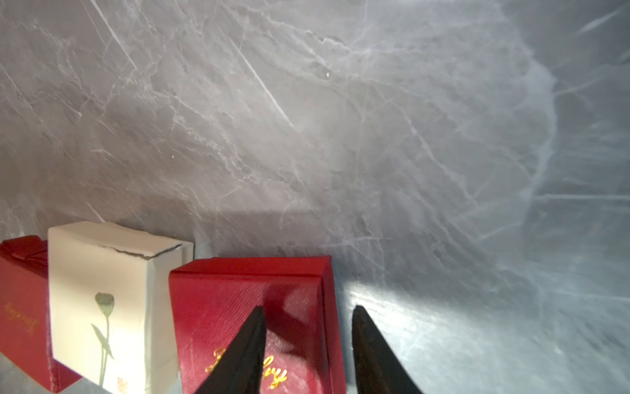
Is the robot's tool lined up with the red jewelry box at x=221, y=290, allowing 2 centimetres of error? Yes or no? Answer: no
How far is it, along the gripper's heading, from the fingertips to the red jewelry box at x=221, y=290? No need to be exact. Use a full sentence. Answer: Looking down the gripper's axis, the fingertips are behind the red jewelry box at x=221, y=290 by 1 centimetre.
